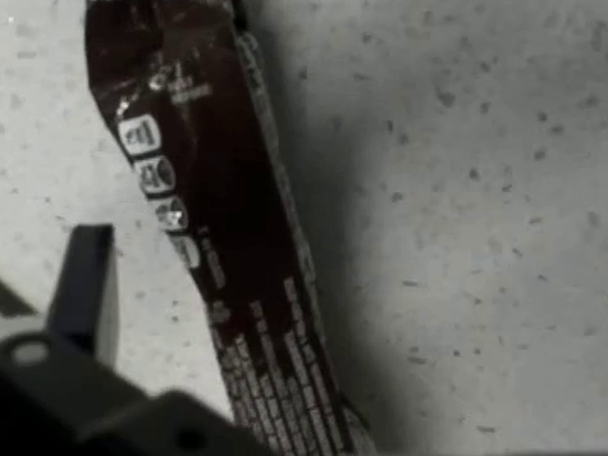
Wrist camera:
Who is nearer to the camera, the spot at pixel (231, 124) or the spot at pixel (375, 305)? Answer: spot at pixel (231, 124)
Depth ordering question: the spot at pixel (232, 356) in front of the spot at pixel (515, 445) relative to the camera? Write 1 for yes and 0 for no. Answer: 1
What is the distance between the spot at pixel (360, 200) and the spot at pixel (410, 383), measured point to point (cm)? Roughly is fine. Just the number. Answer: 5
Checking: how far is the spot at pixel (410, 383) from my camera right now (cm)? Roughly is fine. Just the number. Answer: 24
How far apart are the spot at pixel (232, 356) and the spot at pixel (231, 124) in real space, point to point (cm)? Roughly is fine. Just the number. Answer: 5
